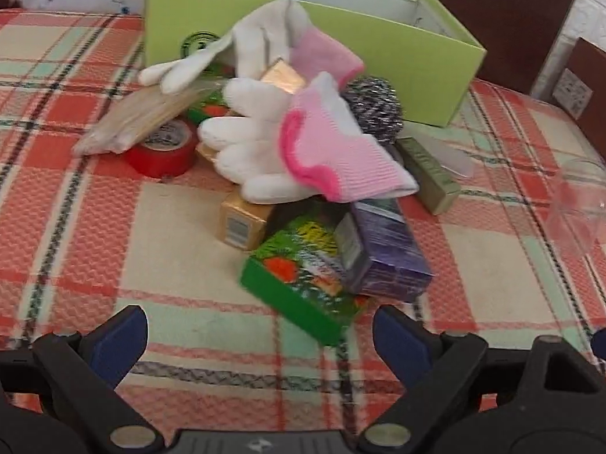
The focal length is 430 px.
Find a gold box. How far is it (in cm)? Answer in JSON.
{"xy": [245, 223], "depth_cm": 22.3}
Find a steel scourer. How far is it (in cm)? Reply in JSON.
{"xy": [373, 107], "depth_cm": 27.2}
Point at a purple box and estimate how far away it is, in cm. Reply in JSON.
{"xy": [382, 255], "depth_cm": 18.6}
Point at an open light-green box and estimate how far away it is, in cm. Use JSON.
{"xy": [382, 46], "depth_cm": 31.2}
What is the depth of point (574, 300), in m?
0.26
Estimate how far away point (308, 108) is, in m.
0.22
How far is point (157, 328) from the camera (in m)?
0.20
